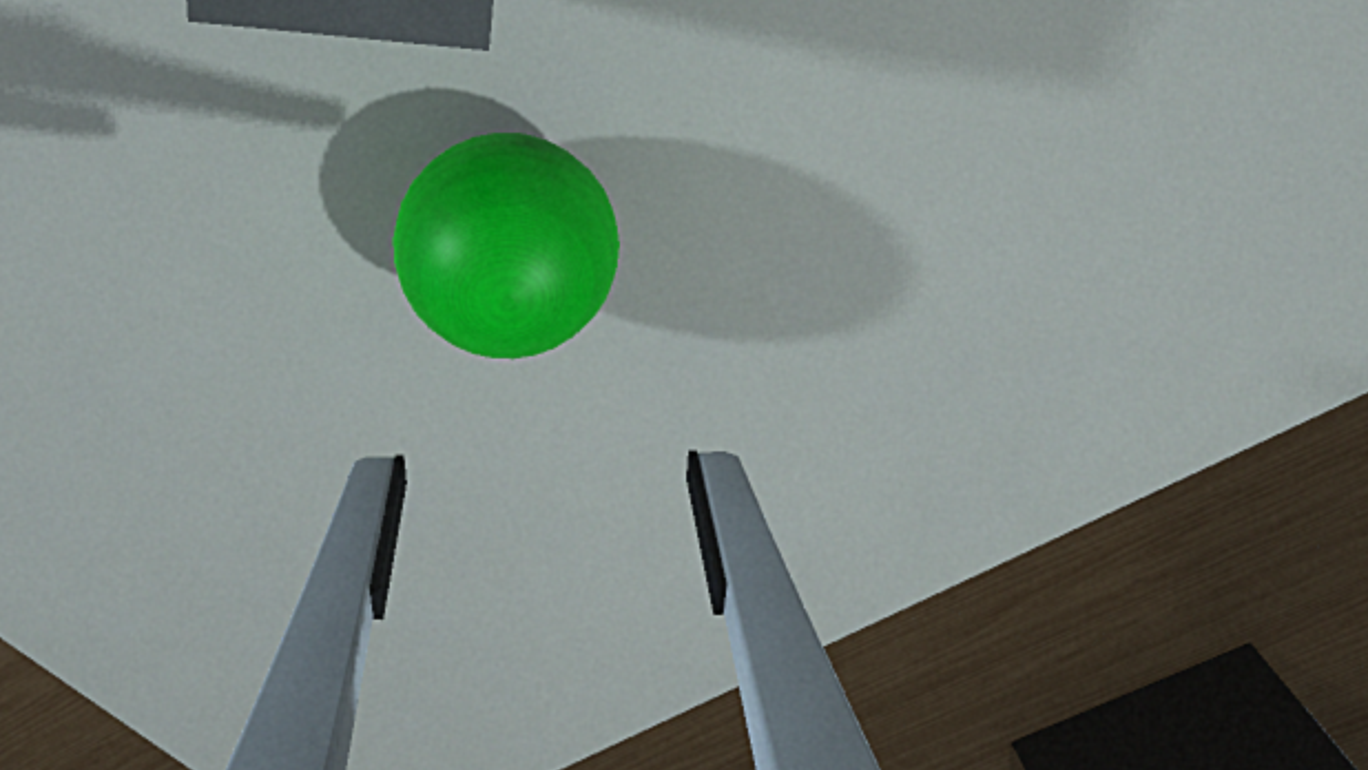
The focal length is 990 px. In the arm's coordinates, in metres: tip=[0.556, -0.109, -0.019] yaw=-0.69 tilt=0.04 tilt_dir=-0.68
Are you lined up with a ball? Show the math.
Ball: pixel (505, 246)
Where the gripper would land: (530, 261)
Offset right in the image ≈ -0.005 m
Offset up in the image ≈ 0.003 m
Image right, in the arm's axes = (cos(yaw), sin(yaw)) = (cos(-0.69), sin(-0.69)) = (0.771, -0.637)
Image up, in the arm's axes = (-sin(yaw), cos(yaw)) = (0.637, 0.771)
Move = offset right * image right + offset up * image up = -0.005 * (0.771, -0.637) + 0.003 * (0.637, 0.771) = (-0.002, 0.005) m
Goal = tip + move = (0.556, -0.109) + (-0.002, 0.005) = (0.554, -0.104) m
Distance to move = sqrt((-0.002)^2 + 0.005^2) = 0.005 m
Lined up (within 0.02 m)? 0.005 < 0.02, so yes
